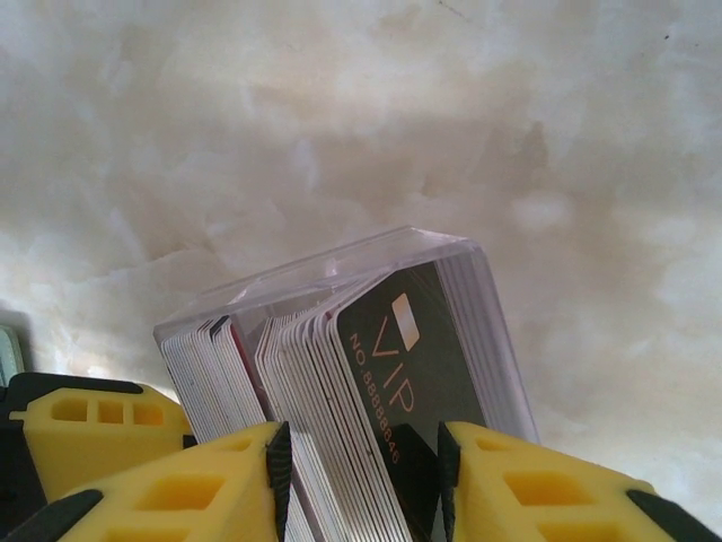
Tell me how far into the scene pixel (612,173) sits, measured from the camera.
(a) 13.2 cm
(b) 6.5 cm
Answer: a
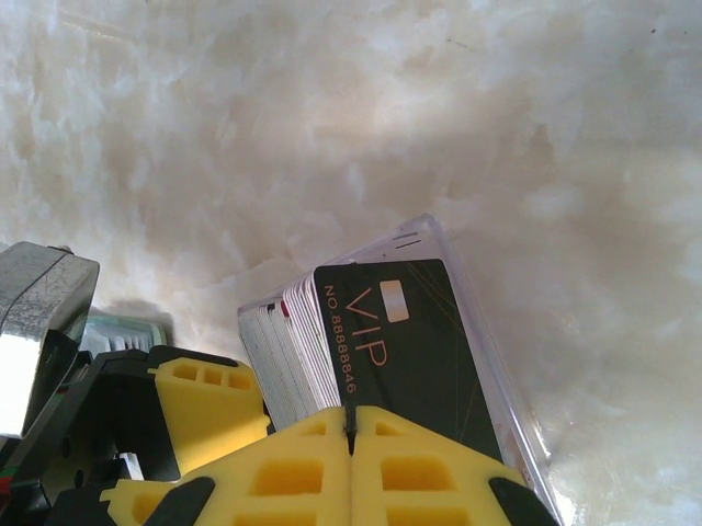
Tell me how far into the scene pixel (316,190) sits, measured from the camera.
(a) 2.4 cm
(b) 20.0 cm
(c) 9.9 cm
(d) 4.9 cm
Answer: b
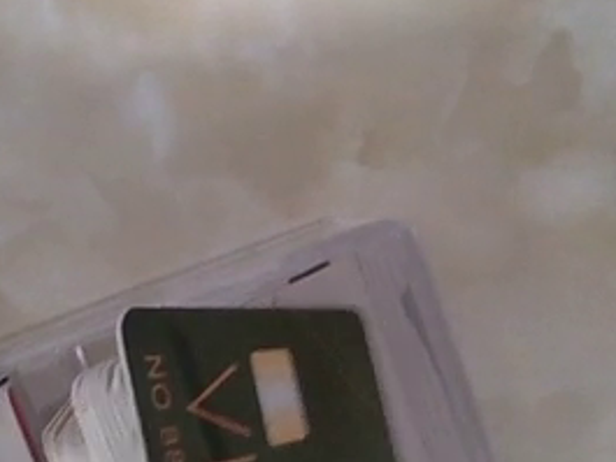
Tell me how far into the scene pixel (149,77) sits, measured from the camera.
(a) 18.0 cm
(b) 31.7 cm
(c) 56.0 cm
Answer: a
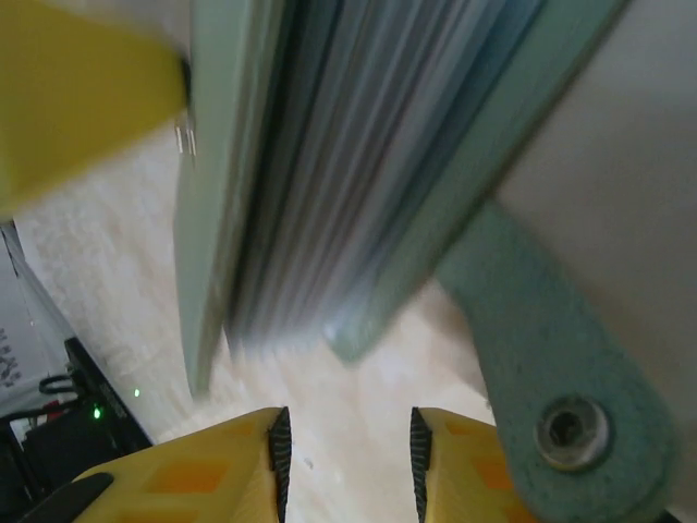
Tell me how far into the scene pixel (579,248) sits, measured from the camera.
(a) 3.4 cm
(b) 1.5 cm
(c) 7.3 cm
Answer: c
